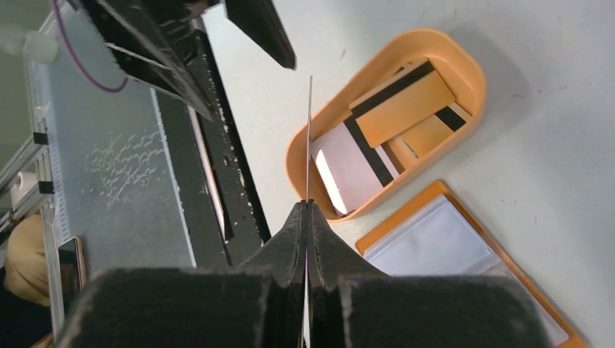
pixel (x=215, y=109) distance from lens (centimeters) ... 43.9
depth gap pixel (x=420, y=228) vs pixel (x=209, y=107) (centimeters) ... 8.0
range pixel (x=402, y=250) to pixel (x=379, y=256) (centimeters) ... 2.2
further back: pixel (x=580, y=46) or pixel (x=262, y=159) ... pixel (x=262, y=159)
